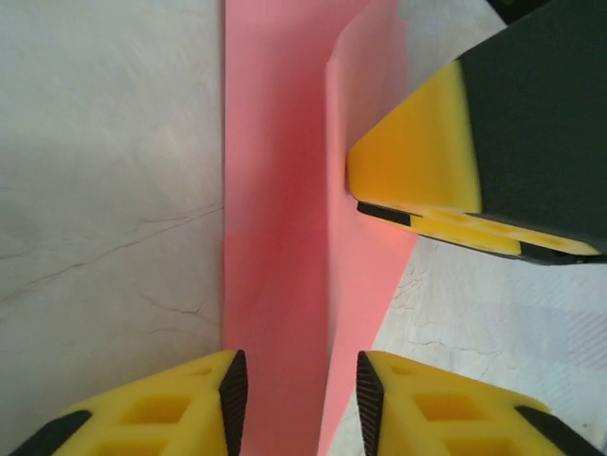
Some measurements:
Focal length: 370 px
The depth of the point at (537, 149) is 7.4 cm.
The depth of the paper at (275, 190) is 11.6 cm.
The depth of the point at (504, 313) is 23.4 cm.
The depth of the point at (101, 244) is 8.2 cm.
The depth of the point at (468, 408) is 6.8 cm.
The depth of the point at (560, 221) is 7.2 cm.
